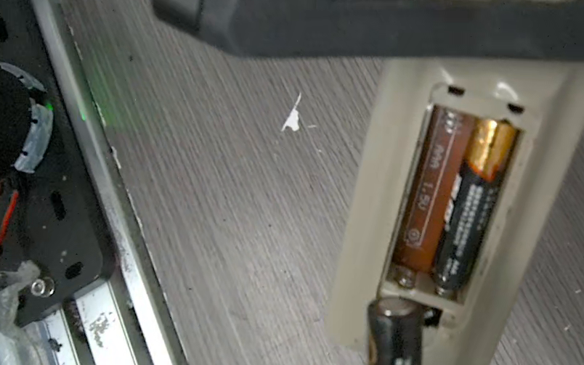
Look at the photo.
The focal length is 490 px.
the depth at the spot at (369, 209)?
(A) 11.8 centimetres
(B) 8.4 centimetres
(A) 11.8 centimetres
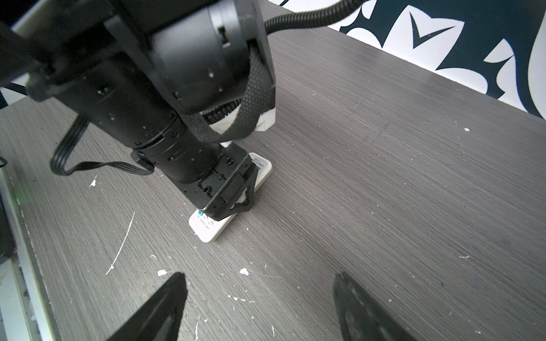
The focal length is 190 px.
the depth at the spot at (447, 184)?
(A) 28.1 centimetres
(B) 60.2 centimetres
(A) 28.1 centimetres
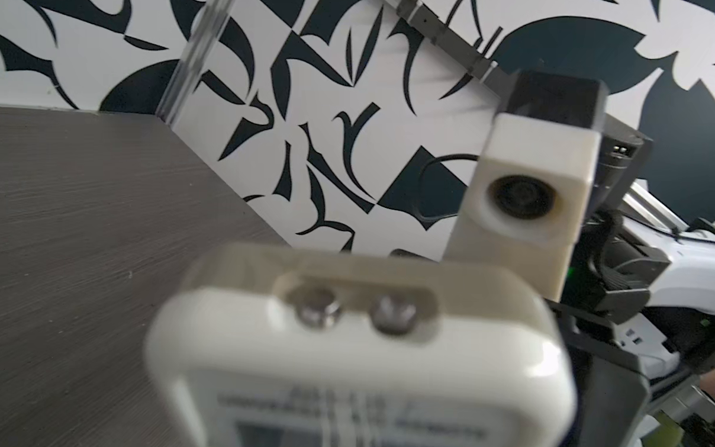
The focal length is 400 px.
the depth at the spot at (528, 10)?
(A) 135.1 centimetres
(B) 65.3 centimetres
(B) 65.3 centimetres
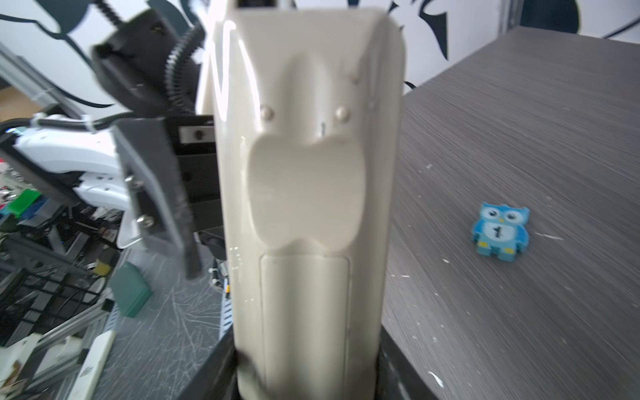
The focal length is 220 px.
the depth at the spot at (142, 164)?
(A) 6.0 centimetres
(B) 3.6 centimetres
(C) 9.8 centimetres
(C) 9.8 centimetres
